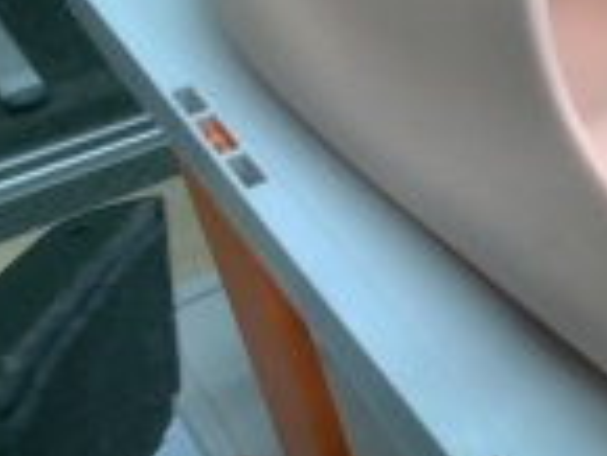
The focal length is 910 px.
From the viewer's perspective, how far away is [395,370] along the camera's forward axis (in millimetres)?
151

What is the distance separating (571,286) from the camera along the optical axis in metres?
0.140

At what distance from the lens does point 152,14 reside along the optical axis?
8.91 inches

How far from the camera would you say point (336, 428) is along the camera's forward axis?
0.202 meters

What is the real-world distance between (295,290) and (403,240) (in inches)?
0.88

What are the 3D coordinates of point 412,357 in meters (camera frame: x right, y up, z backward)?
(0.019, -0.022, -0.153)

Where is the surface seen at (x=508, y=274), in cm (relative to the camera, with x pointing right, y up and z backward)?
(3.5, -0.8, -15.2)

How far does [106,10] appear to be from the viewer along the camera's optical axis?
228mm

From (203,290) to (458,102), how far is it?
0.240m

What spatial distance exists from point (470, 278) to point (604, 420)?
36 millimetres

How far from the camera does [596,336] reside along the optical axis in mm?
139

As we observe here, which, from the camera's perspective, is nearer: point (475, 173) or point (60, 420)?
point (60, 420)

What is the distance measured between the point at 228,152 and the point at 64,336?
124 mm

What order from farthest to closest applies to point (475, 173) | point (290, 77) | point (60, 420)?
point (290, 77)
point (475, 173)
point (60, 420)

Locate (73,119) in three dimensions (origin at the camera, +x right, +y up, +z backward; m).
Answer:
(-0.368, 0.180, -1.543)

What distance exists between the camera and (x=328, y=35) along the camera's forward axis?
17.6cm

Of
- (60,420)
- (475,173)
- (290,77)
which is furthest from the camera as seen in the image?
(290,77)

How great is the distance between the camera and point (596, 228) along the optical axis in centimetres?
13.4

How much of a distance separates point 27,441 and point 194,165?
0.455 ft

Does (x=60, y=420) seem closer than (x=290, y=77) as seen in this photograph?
Yes

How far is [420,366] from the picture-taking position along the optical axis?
0.151 m

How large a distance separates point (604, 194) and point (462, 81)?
3.2cm
